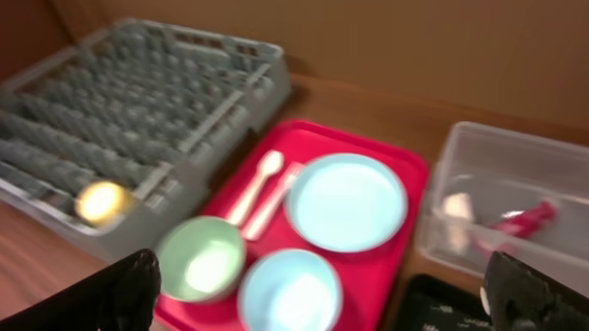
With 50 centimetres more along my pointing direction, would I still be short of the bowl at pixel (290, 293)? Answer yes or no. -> no
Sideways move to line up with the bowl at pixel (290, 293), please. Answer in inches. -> 1.7 inches left
